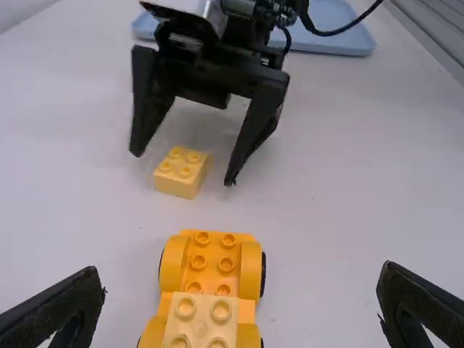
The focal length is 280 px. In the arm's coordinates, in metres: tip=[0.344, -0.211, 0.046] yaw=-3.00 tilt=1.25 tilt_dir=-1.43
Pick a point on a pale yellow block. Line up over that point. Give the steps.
Pale yellow block: pixel (201, 320)
Going straight down, the gripper lands at: (240, 325)
Gap right in the image ≈ -0.017 m
Gap up in the image ≈ 0.001 m
Image right, in the arm's axes = (cos(yaw), sin(yaw)) = (cos(-3.00), sin(-3.00)) = (-0.990, -0.141)
Image up, in the arm's axes = (-sin(yaw), cos(yaw)) = (0.141, -0.990)
Move = gap right × image right + gap up × image up = -0.017 × (-0.990, -0.141) + 0.001 × (0.141, -0.990) = (0.017, 0.001) m
Target = tip + move = (0.344, -0.211) + (0.017, 0.001) = (0.361, -0.210) m
Distance to move = √(0.017² + 0.001²) = 0.017 m
Lined up to begin with (within 0.02 m)? 0.017 < 0.02, so yes
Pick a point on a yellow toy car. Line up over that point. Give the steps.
Yellow toy car: pixel (212, 272)
Going straight down, the gripper lands at: (240, 325)
Gap right in the image ≈ -0.015 m
Gap up in the image ≈ 0.034 m
Image right, in the arm's axes = (cos(yaw), sin(yaw)) = (cos(-3.00), sin(-3.00)) = (-0.990, -0.141)
Image up, in the arm's axes = (-sin(yaw), cos(yaw)) = (0.141, -0.990)
Move = gap right × image right + gap up × image up = -0.015 × (-0.990, -0.141) + 0.034 × (0.141, -0.990) = (0.020, -0.032) m
Target = tip + move = (0.344, -0.211) + (0.020, -0.032) = (0.364, -0.243) m
Distance to move = √(0.020² + (-0.032)²) = 0.038 m
Lined up to begin with (within 0.02 m)? 0.038 ≥ 0.02, so no
